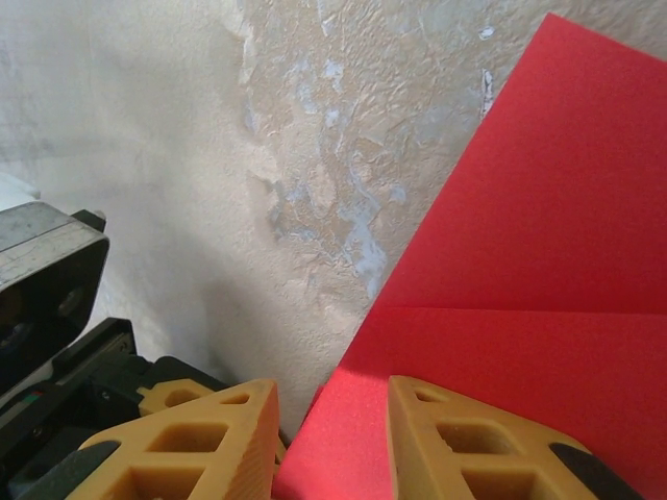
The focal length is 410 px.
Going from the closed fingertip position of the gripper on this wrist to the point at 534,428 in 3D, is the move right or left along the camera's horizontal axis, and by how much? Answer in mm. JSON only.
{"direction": "right", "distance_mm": 33}

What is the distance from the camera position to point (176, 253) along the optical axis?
175mm

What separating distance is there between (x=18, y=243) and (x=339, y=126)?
87 millimetres

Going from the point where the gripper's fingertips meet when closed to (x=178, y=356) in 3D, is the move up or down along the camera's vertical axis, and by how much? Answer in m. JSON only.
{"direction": "down", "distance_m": 0.021}

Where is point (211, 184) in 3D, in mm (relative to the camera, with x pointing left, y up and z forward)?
(42, 22, 142)

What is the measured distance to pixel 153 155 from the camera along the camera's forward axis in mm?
167

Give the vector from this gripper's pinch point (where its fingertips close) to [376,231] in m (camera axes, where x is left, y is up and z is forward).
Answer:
(-0.010, 0.038, 0.004)

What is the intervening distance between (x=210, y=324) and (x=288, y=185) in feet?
0.274

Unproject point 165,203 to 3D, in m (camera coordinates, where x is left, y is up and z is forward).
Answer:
(0.069, 0.018, 0.170)

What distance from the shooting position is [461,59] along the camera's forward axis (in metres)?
0.074

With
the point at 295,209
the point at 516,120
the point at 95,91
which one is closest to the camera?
the point at 516,120

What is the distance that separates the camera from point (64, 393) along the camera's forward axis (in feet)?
0.451

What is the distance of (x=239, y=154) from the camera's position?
12.7cm

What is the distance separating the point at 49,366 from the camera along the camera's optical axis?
5.87 inches

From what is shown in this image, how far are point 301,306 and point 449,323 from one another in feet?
0.185

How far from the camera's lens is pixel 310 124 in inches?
4.07

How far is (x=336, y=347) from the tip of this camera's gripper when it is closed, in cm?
2.5

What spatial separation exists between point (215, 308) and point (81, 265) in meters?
0.054

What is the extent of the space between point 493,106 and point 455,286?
3.2 centimetres

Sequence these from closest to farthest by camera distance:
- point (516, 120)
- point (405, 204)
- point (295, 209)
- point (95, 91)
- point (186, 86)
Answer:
1. point (516, 120)
2. point (405, 204)
3. point (295, 209)
4. point (186, 86)
5. point (95, 91)

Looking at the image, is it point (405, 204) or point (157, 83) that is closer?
point (405, 204)

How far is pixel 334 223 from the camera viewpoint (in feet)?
0.349

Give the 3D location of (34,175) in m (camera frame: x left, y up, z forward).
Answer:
(0.228, 0.056, 0.314)

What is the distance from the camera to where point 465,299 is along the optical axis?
75 mm

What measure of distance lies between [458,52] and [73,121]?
0.223 m

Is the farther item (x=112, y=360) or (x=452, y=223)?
(x=112, y=360)

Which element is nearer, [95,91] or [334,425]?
[334,425]
